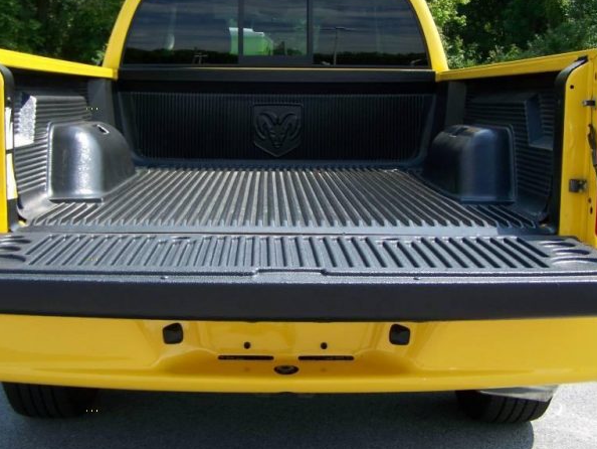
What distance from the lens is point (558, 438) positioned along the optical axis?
345cm

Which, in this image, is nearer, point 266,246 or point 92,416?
point 266,246

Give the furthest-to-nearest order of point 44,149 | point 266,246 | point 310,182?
1. point 310,182
2. point 44,149
3. point 266,246

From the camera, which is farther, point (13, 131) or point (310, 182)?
point (310, 182)

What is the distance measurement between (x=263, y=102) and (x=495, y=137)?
1.55 metres

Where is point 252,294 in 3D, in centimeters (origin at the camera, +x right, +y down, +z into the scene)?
(-13, 20, 223)

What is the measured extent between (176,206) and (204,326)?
41.6 inches

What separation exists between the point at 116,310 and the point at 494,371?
3.86ft

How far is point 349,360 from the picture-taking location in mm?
2495

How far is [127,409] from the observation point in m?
3.65

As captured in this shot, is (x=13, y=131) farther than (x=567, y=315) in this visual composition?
Yes

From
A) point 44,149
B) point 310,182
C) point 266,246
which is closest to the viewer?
point 266,246

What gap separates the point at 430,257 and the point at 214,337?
2.41ft

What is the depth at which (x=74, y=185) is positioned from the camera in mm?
3262

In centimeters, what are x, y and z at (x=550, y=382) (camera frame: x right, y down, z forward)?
(80, 50, 248)

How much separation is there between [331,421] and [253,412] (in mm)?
372

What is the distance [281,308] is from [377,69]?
2567mm

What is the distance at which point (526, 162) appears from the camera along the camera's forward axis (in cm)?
317

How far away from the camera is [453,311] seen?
2.26 metres

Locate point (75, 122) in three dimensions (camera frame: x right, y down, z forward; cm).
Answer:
(-103, -47, 357)

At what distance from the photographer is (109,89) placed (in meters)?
4.23

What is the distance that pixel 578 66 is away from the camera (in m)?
2.68

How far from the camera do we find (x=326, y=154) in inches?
178
